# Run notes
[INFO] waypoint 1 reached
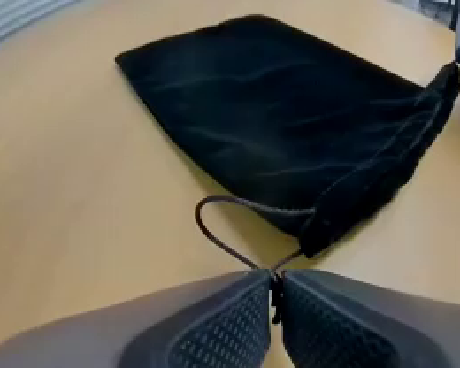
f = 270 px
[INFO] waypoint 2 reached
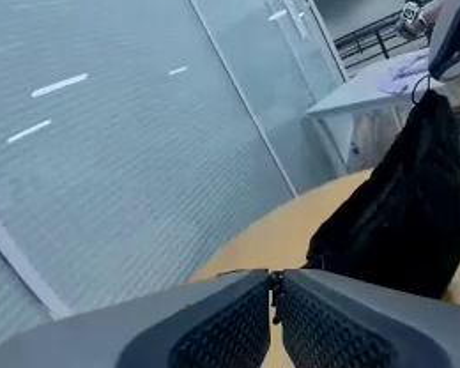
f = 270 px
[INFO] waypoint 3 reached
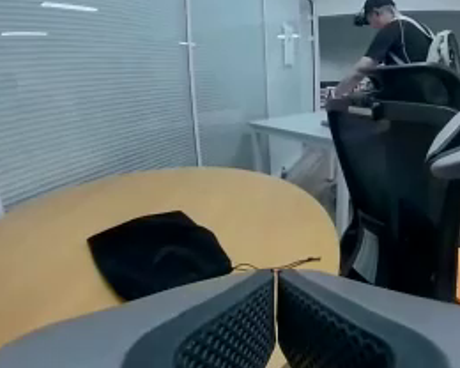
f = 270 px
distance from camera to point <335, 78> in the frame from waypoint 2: 319.7cm.
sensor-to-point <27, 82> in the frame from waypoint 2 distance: 56.5cm.
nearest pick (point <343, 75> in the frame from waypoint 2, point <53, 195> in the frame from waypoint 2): Point <53, 195> in the frame from waypoint 2.
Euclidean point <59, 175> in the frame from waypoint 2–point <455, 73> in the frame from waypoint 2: 76.6cm.
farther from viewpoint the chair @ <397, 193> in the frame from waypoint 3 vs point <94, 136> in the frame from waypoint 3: Point <94, 136> in the frame from waypoint 3.
